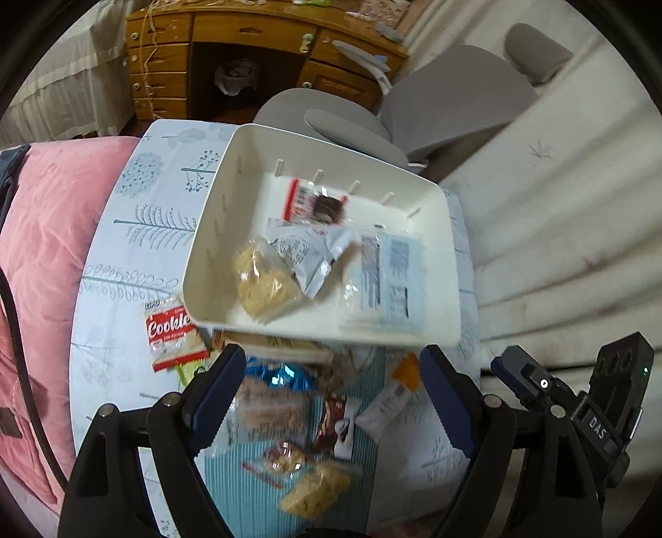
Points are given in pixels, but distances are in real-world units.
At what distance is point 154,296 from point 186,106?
3.745ft

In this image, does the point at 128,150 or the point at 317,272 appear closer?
the point at 317,272

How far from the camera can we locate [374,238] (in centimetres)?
35.4

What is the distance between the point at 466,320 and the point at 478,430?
412mm

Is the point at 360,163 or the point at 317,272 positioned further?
the point at 360,163

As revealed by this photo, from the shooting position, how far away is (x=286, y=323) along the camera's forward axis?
0.304 m

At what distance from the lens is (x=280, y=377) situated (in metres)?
0.223

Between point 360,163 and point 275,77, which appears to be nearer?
point 360,163

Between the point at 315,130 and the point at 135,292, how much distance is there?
392 mm

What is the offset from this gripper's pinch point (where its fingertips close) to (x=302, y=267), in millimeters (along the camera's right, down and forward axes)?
(-28, -49, 136)

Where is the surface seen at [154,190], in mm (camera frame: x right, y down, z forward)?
(-251, -130, 287)

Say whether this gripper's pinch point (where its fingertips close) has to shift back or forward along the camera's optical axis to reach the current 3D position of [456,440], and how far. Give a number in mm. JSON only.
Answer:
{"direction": "back", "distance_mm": 61}

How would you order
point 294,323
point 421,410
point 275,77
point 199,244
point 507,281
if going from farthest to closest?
point 275,77, point 507,281, point 421,410, point 294,323, point 199,244

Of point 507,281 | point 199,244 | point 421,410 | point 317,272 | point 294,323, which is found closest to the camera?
point 199,244

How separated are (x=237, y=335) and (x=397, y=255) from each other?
24.2 cm

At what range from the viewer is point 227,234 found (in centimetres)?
30.8

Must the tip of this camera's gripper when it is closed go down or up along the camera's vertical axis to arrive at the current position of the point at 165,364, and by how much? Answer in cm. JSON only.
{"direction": "down", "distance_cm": 5.7}

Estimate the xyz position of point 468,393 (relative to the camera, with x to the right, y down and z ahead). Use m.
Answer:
(0.051, 0.041, 0.076)

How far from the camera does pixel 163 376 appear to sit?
0.774ft

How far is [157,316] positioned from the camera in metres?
0.238

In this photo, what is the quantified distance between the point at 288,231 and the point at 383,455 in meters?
0.332

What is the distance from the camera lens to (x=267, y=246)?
287mm

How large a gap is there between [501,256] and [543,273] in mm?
116

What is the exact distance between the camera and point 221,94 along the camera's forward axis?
102.7 cm

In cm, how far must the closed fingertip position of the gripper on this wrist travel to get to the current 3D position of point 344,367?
19.6

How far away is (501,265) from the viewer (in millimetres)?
402

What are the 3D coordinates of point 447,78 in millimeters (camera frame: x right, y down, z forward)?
(336, -575, 495)
